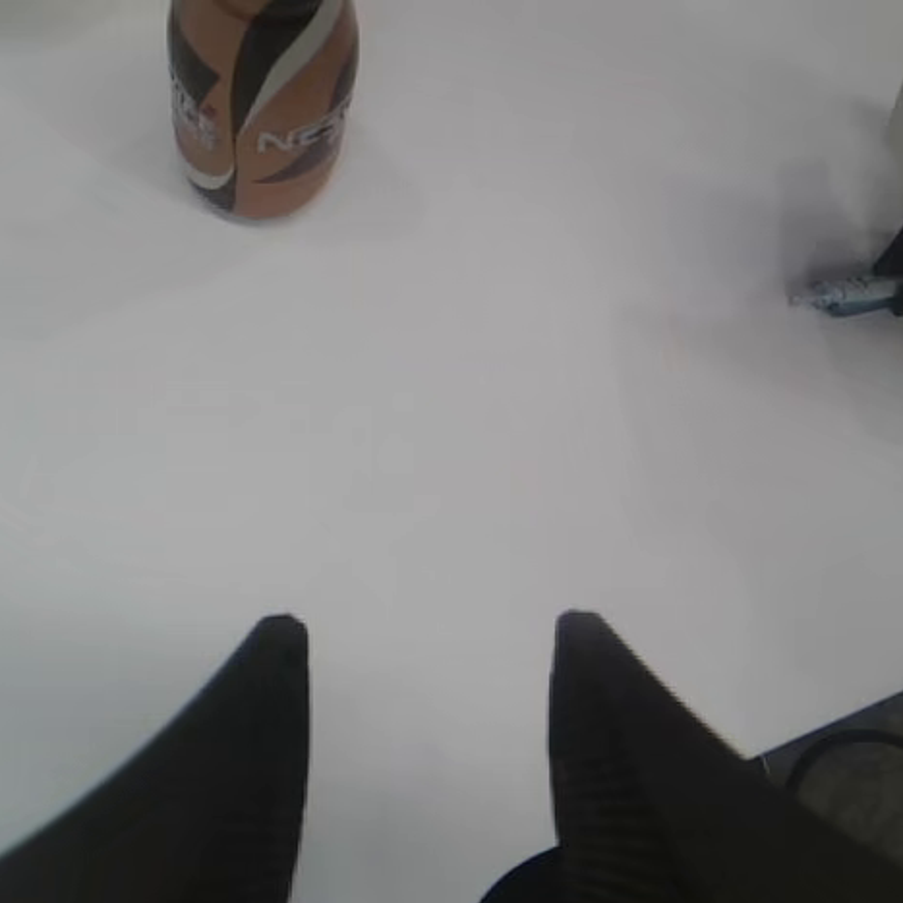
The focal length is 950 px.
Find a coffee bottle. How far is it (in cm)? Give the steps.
Location: (262, 99)
Opposite edges: (171, 111), (347, 111)
Size in pixels = 347 - 171 = 176 px
True size ≈ 5.5 cm
Depth = focal length · true size / size in pixels = 950 · 5.5 / 176 = 29.7 cm
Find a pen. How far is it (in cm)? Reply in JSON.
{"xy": [847, 292], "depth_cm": 38.5}
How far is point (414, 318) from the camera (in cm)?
35.6
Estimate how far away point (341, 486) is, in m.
0.336
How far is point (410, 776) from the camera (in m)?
0.321
